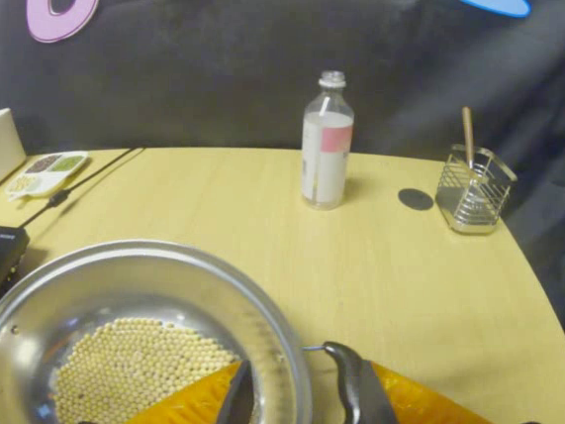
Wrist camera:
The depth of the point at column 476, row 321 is 0.27 m.
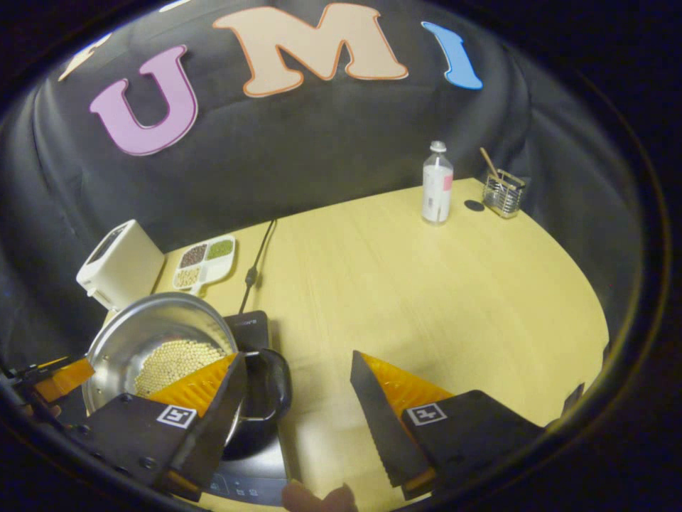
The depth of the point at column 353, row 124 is 0.43 m.
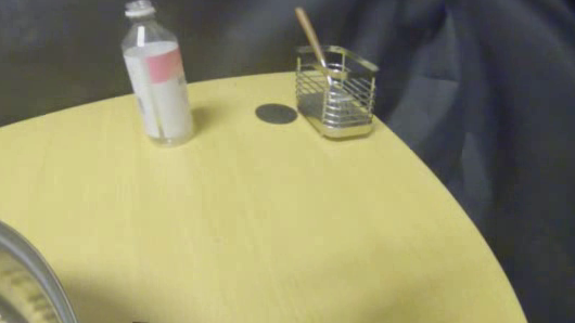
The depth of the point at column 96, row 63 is 0.46 m.
